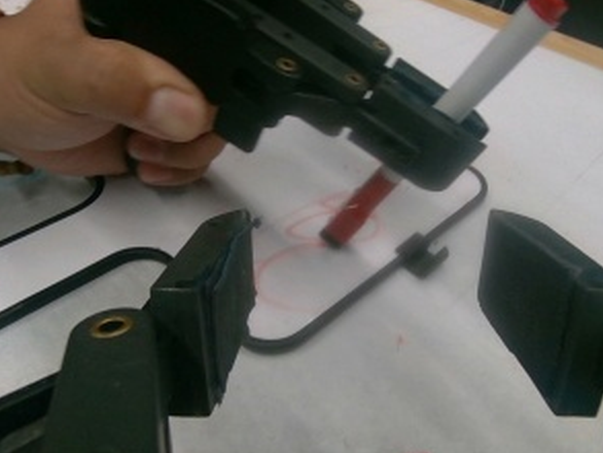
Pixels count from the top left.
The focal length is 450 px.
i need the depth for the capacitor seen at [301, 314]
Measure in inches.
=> Not found
